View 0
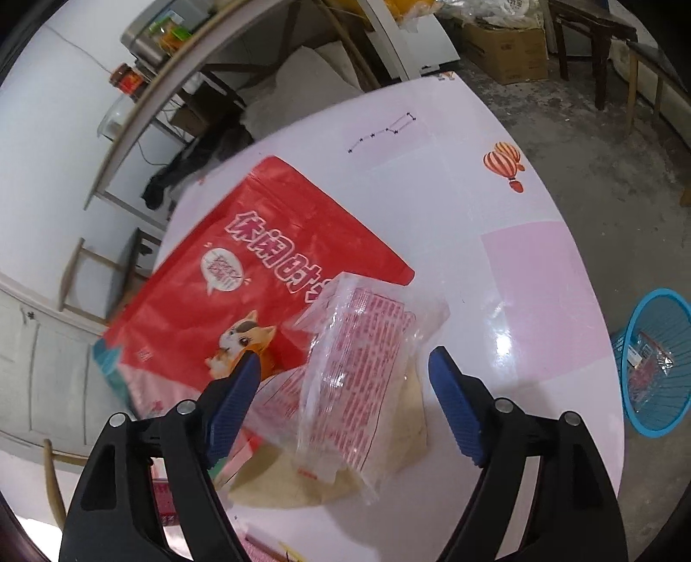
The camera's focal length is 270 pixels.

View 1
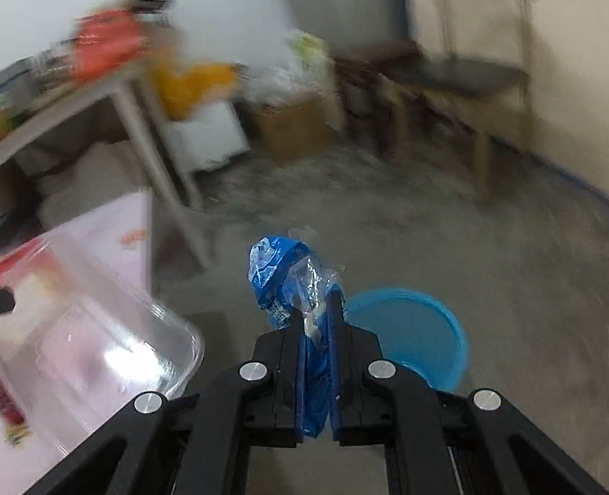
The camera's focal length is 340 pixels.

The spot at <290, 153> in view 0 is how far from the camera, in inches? That's 12.7 in.
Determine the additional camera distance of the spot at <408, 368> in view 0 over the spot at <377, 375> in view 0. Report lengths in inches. Around 0.8 in deeper.
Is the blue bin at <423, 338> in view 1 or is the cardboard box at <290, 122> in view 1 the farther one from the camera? Farther: the cardboard box
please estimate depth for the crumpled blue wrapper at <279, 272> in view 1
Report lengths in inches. About 5.4 in from the camera.
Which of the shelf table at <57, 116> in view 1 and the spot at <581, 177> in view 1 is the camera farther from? That would be the spot at <581, 177> in view 1.
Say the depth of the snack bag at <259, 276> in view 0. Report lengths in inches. 6.5 in from the camera.
